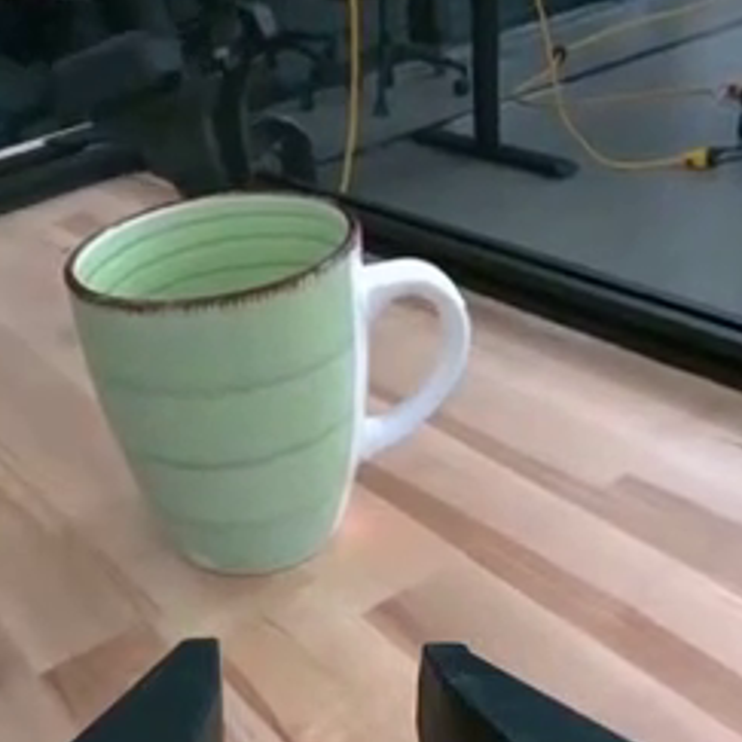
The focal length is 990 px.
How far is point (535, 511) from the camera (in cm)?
33.3
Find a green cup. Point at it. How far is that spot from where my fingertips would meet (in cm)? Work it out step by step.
Where the fingertips would meet: pixel (336, 679), depth ≈ 10.9 cm
Green cup: pixel (245, 462), depth ≈ 30.2 cm
Forward = object depth - fingertip depth = 30.2 - 10.9 = 19.3 cm
Right of the fingertips ≈ -0.9 cm
Down from the fingertips ≈ -3.3 cm
Total distance = sqrt(forward^2 + right^2 + down^2) = sqrt(19.3^2 + (-0.9)^2 + (-3.3)^2) = 19.6 cm
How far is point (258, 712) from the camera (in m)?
0.275
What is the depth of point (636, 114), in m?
3.693
